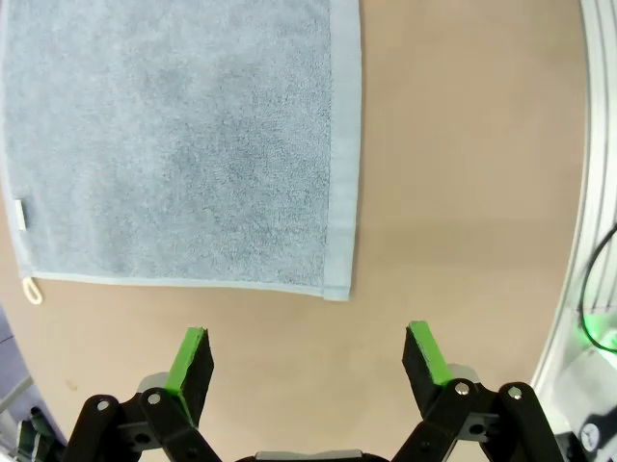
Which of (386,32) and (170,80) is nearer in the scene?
(386,32)

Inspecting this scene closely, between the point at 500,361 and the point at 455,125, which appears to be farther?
the point at 500,361

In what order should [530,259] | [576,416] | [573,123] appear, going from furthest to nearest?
[576,416] → [530,259] → [573,123]

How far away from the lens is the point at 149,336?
0.281 metres

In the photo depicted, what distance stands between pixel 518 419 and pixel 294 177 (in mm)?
183

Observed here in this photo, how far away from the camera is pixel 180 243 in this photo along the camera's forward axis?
246 mm

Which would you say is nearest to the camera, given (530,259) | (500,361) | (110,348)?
(530,259)

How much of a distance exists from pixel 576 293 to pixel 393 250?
32.1cm

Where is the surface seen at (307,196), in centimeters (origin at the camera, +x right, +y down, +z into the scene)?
(0.0, -2.6, 22.3)

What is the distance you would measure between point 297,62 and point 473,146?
121 mm

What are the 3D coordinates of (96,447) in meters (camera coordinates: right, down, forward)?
(-0.054, 0.054, 0.066)

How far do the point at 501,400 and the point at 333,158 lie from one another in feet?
0.547

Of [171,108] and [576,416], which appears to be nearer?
[171,108]

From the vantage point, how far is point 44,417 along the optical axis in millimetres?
1934

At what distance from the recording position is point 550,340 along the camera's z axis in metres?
0.376

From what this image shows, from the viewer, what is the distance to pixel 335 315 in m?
0.246

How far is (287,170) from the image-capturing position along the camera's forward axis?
21.9cm

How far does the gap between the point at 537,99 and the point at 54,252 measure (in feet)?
1.354

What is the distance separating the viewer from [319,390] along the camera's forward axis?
27.2 centimetres

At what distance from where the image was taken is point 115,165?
234 millimetres

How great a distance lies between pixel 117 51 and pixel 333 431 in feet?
1.200

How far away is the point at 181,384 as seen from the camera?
98mm

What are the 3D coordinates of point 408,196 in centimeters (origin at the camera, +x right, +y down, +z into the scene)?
(6.3, -2.5, 21.3)
